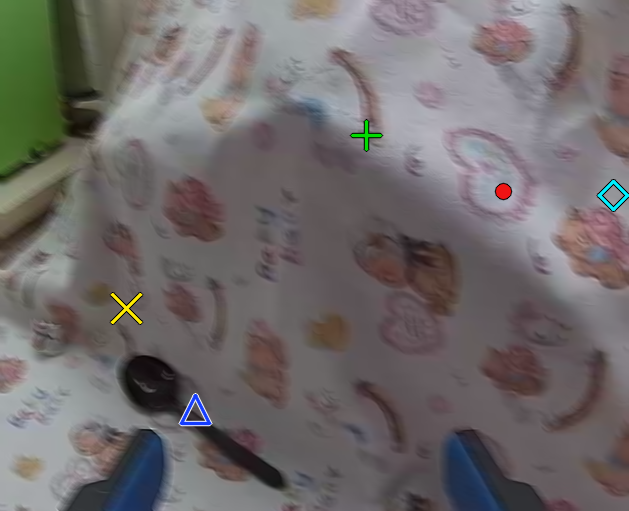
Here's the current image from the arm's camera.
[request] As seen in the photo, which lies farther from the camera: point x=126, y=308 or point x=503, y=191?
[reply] Point x=126, y=308, by depth.
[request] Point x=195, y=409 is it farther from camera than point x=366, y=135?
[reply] Yes
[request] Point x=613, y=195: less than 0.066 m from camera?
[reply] No
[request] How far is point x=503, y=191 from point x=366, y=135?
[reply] It comes to 0.048 m.
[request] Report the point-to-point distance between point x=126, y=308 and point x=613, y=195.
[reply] Around 0.260 m, point to point.
